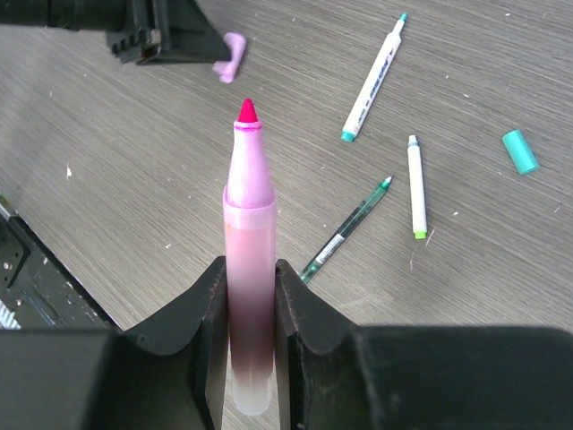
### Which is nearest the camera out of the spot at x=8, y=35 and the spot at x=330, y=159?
The spot at x=330, y=159.

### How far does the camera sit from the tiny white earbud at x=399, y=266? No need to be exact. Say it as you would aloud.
Tiny white earbud not visible.

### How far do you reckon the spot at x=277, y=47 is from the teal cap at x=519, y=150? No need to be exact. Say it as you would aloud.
Two hundred twenty-six millimetres.

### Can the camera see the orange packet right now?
No.

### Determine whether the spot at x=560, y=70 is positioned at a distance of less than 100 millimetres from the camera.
No.

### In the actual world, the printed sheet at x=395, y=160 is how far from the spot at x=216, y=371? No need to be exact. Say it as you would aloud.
Can't see any printed sheet.

